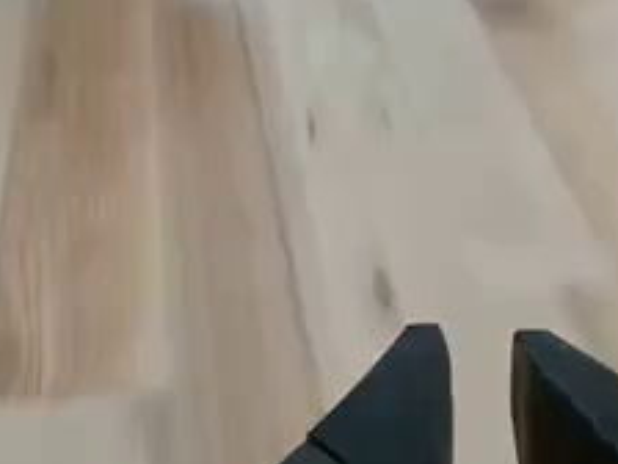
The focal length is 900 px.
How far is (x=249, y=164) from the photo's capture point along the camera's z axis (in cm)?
28.7

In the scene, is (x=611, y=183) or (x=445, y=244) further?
(x=611, y=183)

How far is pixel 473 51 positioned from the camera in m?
0.356

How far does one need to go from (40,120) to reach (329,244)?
0.335 ft

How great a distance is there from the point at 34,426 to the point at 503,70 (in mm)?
223

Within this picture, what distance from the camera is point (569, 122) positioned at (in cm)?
32.7

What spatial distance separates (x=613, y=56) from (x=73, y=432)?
268mm

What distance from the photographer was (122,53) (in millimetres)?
324

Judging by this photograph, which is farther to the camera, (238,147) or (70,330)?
(238,147)

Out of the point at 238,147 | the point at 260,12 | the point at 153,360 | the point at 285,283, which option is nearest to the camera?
the point at 153,360

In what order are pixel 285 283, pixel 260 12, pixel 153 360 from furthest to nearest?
1. pixel 260 12
2. pixel 285 283
3. pixel 153 360

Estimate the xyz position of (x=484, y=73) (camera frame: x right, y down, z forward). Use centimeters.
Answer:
(6.9, -6.2, 34.5)

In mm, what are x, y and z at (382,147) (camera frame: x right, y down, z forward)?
(26, -28, 302)

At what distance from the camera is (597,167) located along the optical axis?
0.308 m

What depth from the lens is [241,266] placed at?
0.254 meters

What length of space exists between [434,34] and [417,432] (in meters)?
0.304

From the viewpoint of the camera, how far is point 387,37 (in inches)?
13.99

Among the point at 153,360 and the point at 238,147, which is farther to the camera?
the point at 238,147

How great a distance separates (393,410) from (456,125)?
0.806 feet

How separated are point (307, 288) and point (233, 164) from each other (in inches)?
2.23

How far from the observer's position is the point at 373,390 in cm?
8.6

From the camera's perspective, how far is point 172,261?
0.826 feet

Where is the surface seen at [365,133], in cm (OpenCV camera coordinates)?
(2.0, -3.3, 30.6)
